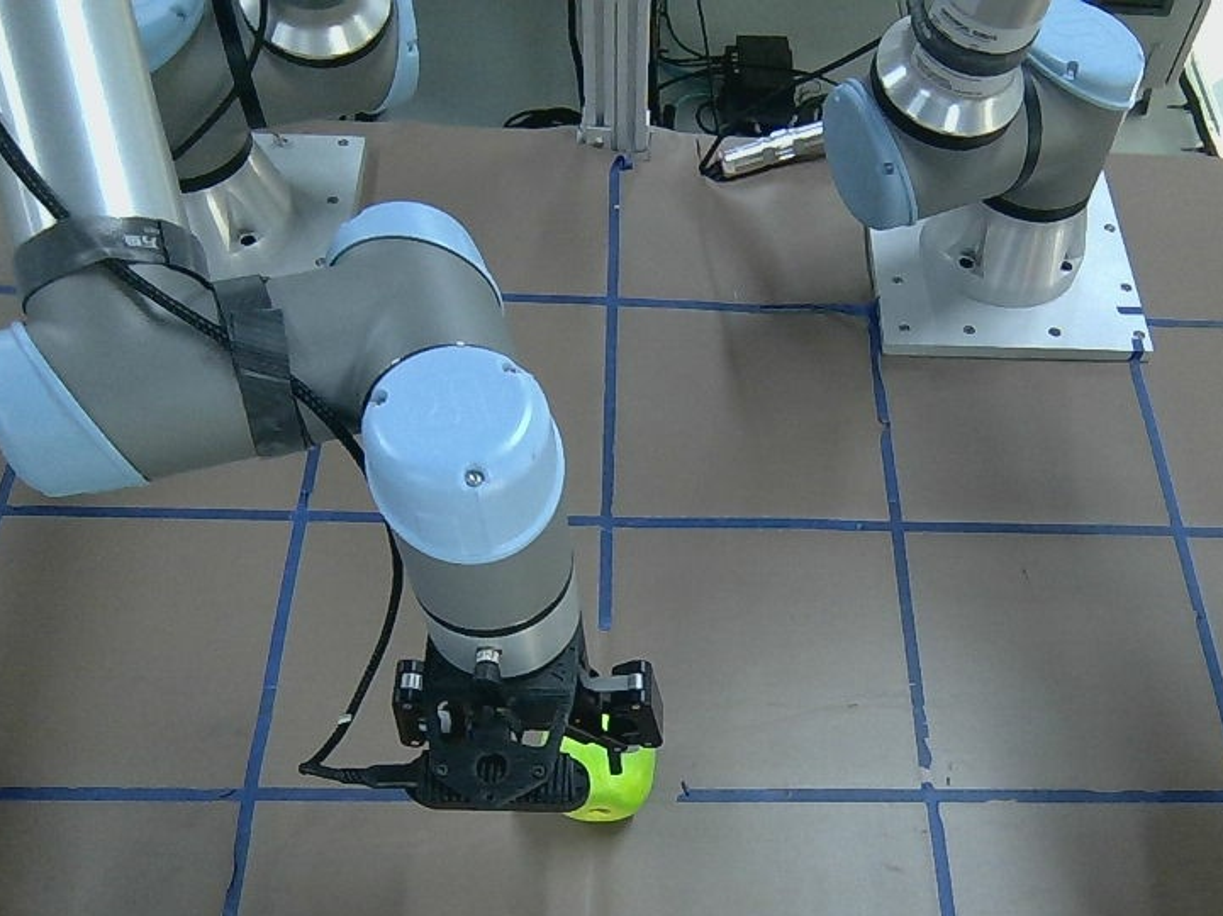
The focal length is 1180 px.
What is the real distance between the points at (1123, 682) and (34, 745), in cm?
81.4
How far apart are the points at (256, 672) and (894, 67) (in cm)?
65.4
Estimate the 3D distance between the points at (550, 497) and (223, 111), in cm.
66.2
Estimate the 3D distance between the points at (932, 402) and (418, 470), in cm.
69.1
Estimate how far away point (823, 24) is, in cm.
237.5
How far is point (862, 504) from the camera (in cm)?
99.1
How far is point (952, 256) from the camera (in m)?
1.094
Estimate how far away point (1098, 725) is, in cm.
90.1
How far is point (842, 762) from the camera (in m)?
0.874
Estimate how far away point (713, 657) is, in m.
0.911
